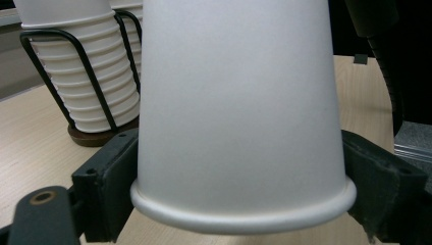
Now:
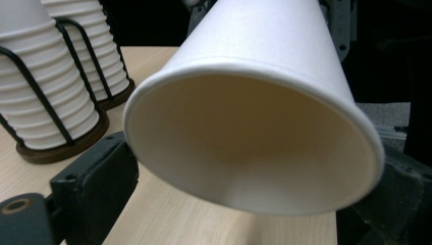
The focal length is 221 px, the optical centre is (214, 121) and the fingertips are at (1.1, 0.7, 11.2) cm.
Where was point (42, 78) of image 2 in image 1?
[97, 64]
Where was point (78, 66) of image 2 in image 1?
[130, 57]
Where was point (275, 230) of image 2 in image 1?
out of view
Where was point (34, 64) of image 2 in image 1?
[91, 51]
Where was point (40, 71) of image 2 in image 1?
[96, 58]
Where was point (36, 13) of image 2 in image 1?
[99, 3]
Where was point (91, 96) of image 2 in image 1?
[137, 87]
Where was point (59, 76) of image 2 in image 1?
[112, 64]
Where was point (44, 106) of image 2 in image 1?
[95, 92]
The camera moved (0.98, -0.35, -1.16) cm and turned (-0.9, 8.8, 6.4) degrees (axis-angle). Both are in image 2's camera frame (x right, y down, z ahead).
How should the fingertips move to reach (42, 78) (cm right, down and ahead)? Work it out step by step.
Match in image 1: (97, 64)
Lens distortion: small
With the camera's turn undone = (97, 64) rotated by (0.9, -8.8, -6.4) degrees = (42, 71)
Shift in y = 71 - 78 = -7 px, too small to triangulate
Depth ≈ 21.3 cm
Right of the camera ≈ -16.8 cm
Down from the camera ≈ -4.3 cm
Offset = (right, down, depth) - fingertips = (-16.8, -4.3, 21.3) - (1.1, 0.7, 11.2) = (-17.9, -5.0, 10.1) cm
Between the fingers? no
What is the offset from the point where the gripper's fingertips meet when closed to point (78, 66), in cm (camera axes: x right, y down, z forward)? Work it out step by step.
Match in image 1: (130, 57)
Lens distortion: small
With the camera's turn undone = (130, 57) rotated by (0.9, -8.8, -6.4) degrees = (80, 61)
Shift in y = 61 - 66 = -5 px, too small to triangulate
Depth ≈ 26.6 cm
Right of the camera ≈ -16.5 cm
Down from the camera ≈ -6.7 cm
Offset = (right, down, depth) - fingertips = (-16.5, -6.7, 26.6) - (1.1, 0.7, 11.2) = (-17.6, -7.4, 15.4) cm
Between the fingers? no
